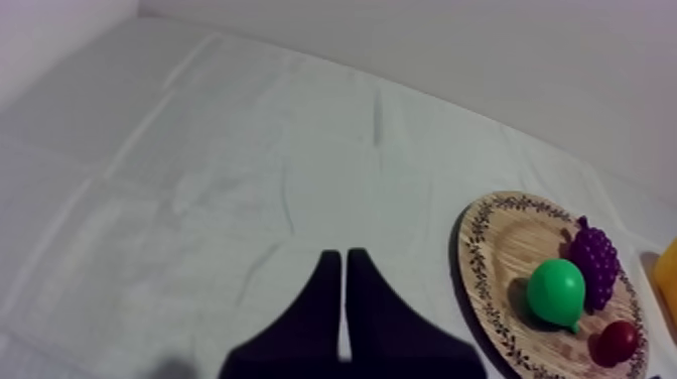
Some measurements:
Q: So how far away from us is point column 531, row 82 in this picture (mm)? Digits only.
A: 620
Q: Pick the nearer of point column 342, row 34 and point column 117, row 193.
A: point column 117, row 193
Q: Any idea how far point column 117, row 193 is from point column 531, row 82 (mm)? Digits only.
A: 662
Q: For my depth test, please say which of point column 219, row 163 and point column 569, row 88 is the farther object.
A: point column 569, row 88
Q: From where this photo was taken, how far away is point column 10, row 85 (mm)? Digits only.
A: 386
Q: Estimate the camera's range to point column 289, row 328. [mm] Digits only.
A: 81
